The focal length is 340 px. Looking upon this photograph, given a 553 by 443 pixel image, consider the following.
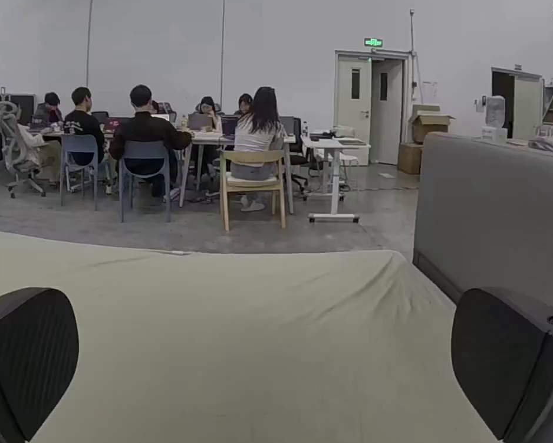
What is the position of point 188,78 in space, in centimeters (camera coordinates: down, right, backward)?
(-245.4, -154.4, -533.8)

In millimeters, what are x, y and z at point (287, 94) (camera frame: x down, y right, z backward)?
(-2219, 205, -5620)

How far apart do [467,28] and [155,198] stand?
681.1 centimetres

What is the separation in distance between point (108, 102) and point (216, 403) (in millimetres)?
6039

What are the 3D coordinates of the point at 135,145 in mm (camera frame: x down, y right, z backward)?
(-635, -1261, -2763)

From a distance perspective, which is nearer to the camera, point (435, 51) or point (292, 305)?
point (292, 305)

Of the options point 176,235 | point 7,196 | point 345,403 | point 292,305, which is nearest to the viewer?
point 345,403

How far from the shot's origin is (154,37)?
5018 millimetres

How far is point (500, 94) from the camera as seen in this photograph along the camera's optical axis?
629.1cm

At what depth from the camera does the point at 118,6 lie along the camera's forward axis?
186.30 inches

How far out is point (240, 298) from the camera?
1072 millimetres

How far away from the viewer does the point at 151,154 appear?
2.843 m

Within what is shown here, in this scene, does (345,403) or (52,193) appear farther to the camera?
(52,193)

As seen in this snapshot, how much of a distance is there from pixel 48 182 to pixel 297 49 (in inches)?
181.40

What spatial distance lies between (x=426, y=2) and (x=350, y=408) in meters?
7.109

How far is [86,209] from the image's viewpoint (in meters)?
3.228

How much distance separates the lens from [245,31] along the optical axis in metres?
5.156

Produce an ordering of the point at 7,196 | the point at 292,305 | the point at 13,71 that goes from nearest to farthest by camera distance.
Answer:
the point at 292,305 < the point at 7,196 < the point at 13,71

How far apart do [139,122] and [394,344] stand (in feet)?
8.691

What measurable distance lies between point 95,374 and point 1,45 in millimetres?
7516

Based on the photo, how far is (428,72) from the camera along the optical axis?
574.7cm

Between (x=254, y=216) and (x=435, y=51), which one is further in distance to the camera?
(x=435, y=51)

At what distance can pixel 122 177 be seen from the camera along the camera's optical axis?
2.879 metres
